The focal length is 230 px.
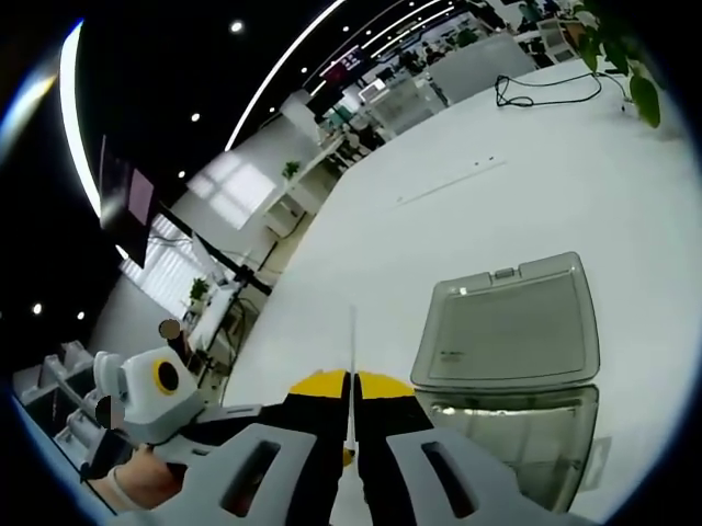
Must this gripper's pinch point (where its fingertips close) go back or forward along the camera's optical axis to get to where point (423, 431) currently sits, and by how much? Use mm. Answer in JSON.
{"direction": "back", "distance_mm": 67}

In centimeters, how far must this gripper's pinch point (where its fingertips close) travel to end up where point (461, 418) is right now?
12.4

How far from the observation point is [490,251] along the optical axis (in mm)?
250

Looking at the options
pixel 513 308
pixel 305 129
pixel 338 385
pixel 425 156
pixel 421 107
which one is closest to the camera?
pixel 338 385

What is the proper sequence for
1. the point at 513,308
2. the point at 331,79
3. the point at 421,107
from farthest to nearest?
the point at 331,79, the point at 421,107, the point at 513,308

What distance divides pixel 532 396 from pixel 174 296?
4918 mm

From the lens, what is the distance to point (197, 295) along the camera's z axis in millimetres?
2672

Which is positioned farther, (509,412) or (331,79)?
(331,79)

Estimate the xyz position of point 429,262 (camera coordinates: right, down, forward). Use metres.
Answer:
(0.112, -0.009, 0.321)

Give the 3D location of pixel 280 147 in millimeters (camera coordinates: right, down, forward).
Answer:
(-1793, -3048, 5085)

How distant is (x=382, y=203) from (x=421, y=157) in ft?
0.629

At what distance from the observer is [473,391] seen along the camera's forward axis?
141 millimetres

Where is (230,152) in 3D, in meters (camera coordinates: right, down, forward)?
(-2.792, -2.677, 4.371)

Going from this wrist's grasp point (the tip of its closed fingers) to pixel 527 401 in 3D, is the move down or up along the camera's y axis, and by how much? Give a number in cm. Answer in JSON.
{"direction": "down", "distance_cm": 4.0}

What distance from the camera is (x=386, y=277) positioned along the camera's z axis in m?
0.372

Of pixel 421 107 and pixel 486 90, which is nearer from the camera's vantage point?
pixel 486 90

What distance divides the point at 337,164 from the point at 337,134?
606mm

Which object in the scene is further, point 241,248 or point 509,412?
point 241,248

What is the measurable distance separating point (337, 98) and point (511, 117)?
3.226m

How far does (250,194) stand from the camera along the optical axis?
4.625 metres

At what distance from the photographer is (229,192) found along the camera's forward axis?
436.6 cm

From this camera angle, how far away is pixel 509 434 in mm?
117

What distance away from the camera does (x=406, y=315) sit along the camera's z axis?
0.960ft

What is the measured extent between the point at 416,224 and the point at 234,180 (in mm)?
5218

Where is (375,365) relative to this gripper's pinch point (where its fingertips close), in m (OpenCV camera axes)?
(0.026, 0.061, 0.148)

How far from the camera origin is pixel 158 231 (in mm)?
3411

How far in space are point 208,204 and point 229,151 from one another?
139.0 centimetres
